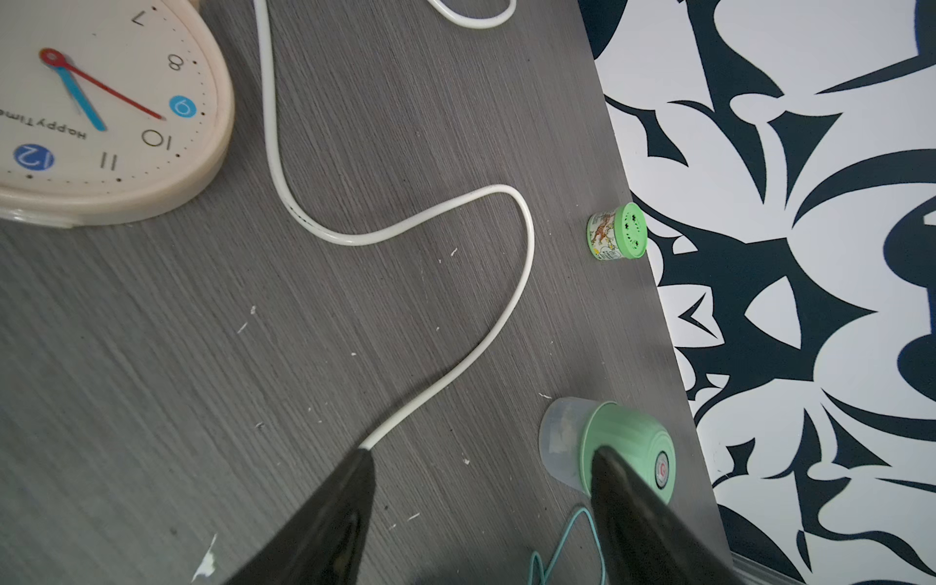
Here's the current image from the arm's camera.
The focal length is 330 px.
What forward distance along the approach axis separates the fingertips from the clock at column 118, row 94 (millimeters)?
105
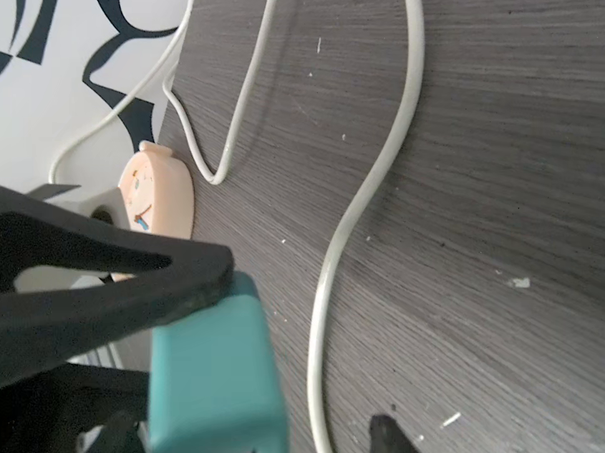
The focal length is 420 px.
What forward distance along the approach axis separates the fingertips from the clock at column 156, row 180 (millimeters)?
266
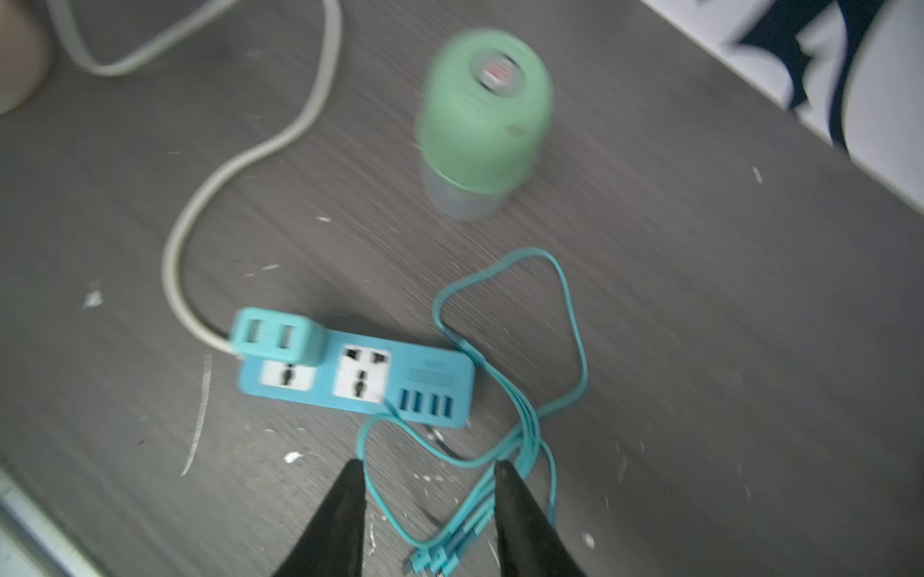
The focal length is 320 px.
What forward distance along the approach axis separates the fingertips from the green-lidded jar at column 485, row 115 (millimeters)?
151
